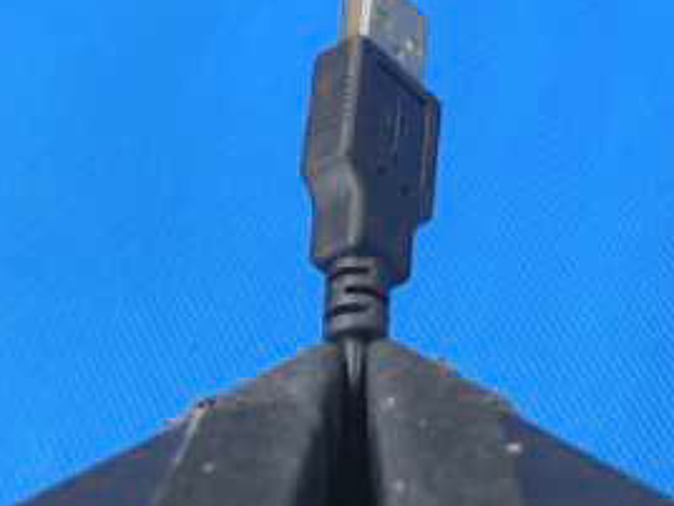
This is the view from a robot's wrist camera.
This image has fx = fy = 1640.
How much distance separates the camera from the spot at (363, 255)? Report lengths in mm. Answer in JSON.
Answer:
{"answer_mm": 162}
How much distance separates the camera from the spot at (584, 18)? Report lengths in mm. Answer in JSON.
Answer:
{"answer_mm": 305}
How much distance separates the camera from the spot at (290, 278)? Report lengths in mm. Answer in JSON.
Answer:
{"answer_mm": 277}
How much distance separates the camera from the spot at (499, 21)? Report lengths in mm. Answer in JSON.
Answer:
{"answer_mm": 306}
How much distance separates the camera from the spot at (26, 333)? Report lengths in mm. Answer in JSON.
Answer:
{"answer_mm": 273}
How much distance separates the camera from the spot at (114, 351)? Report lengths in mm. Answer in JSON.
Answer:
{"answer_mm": 271}
